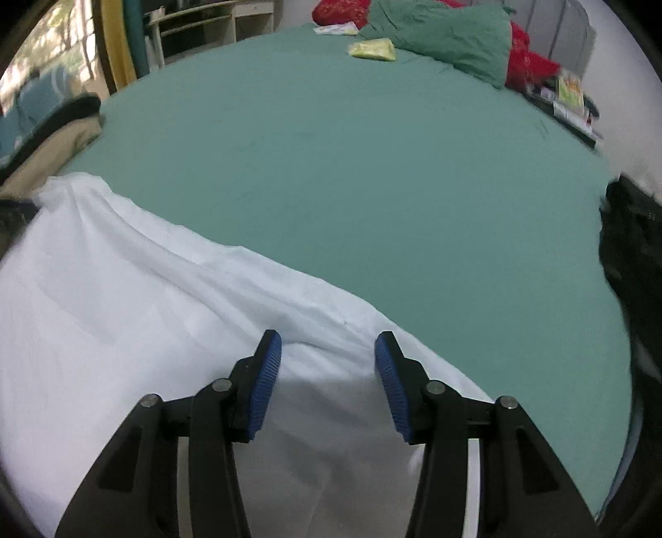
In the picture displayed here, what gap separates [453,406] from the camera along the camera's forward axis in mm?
64

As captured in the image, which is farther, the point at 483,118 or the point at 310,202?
the point at 483,118

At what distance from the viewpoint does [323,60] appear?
0.389 metres

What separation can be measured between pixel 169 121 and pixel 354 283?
0.324m

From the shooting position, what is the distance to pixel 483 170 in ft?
0.695

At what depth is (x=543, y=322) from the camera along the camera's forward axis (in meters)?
0.131

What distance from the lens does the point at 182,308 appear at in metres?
0.127

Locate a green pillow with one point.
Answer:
(447,32)

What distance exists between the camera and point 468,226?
0.168 m

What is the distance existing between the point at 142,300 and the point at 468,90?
0.654 m

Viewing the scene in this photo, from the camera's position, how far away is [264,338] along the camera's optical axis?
0.105 m

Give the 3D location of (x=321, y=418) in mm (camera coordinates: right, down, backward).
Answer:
(-3, 68, -107)

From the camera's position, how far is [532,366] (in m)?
0.116

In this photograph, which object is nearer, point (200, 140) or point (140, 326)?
point (140, 326)

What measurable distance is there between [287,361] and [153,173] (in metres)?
0.211

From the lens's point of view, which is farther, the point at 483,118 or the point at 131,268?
the point at 483,118

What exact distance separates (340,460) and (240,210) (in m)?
0.160

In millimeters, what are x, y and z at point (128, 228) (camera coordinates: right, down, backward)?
(-155, -35, -150)
